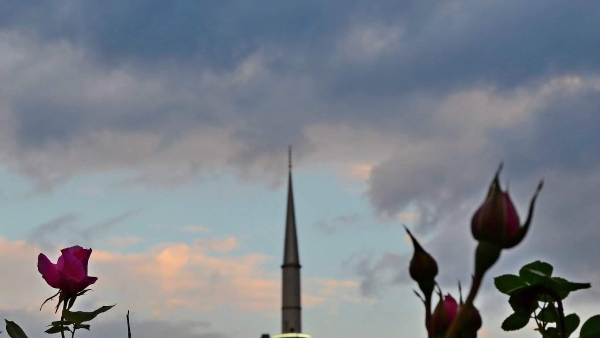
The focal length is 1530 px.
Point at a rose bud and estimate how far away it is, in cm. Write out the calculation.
Position in the image: (497, 218)
Opposite edges: (495, 171), (501, 248)
Size in pixels = √((501 - 495)² + (248 - 171)²) = 77 px
Physical size ≈ 3.5 cm
Distance from the camera = focal length × physical size / size in pixels = 1530 × 3.5 / 77 = 69.5 cm
